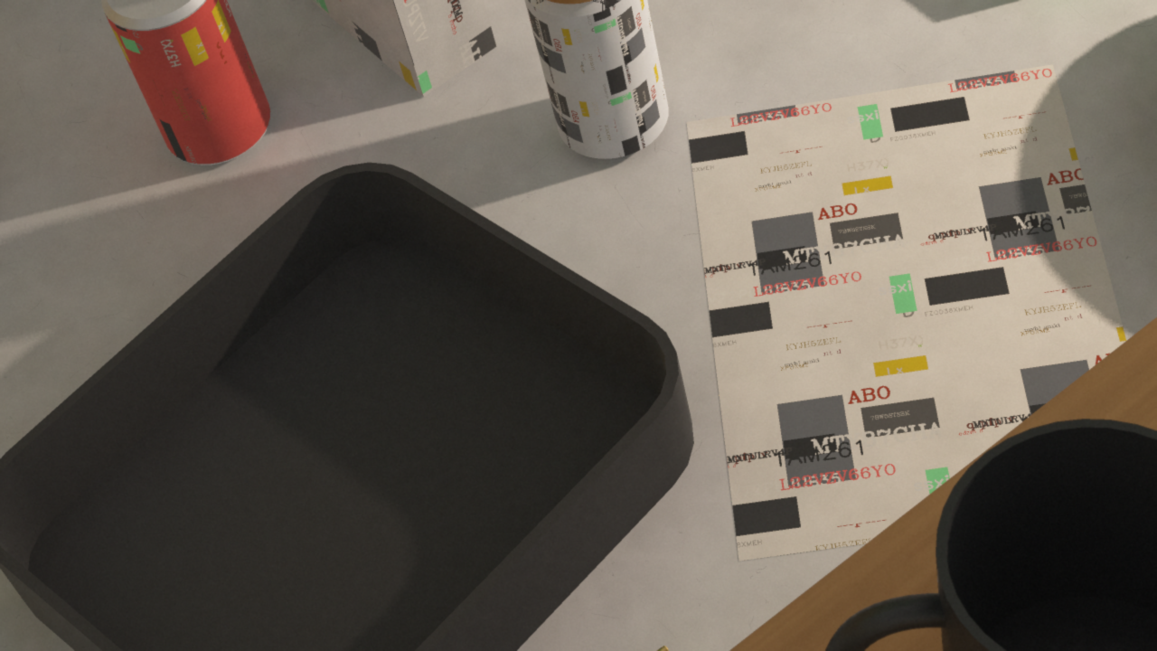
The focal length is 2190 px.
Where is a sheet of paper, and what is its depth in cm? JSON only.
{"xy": [890, 294], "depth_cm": 116.4}
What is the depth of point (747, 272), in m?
1.189
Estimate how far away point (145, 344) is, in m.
1.153
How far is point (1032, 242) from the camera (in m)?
1.169
